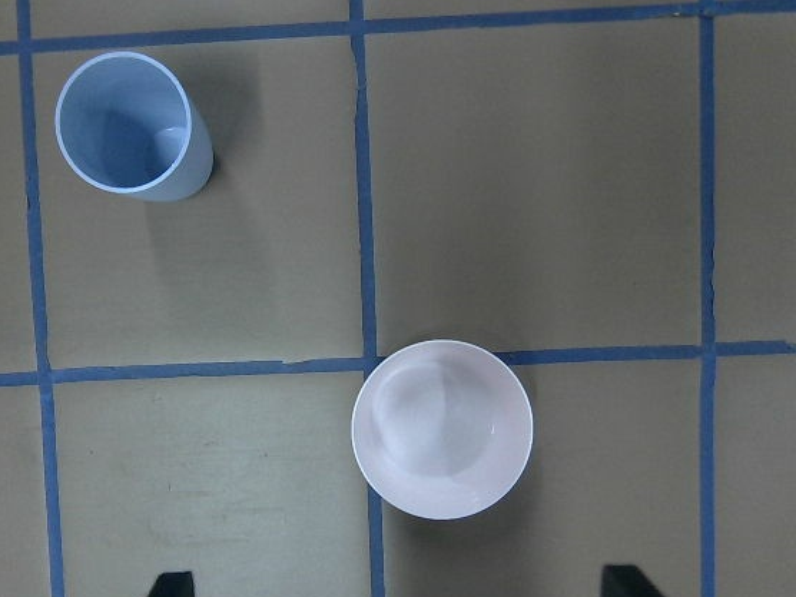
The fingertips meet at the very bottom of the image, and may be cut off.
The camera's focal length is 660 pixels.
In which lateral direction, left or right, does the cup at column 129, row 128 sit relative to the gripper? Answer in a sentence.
It's left for the cup at column 129, row 128.

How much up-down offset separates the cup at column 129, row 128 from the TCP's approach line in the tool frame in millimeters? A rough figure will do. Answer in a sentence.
It's 175 millimetres up.

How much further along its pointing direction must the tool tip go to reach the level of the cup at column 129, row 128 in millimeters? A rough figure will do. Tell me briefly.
About 319 millimetres.

